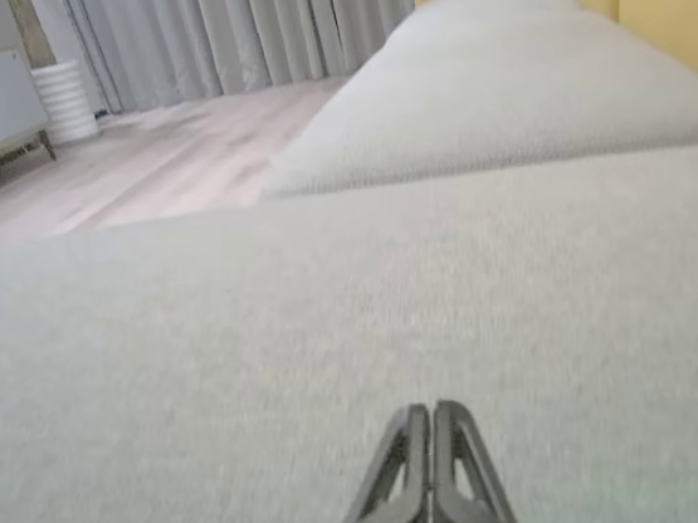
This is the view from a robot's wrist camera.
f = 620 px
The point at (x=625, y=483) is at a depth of 172 millimeters.
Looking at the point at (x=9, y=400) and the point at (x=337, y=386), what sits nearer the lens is the point at (x=337, y=386).
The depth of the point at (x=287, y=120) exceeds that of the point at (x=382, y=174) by 2179 millimeters.
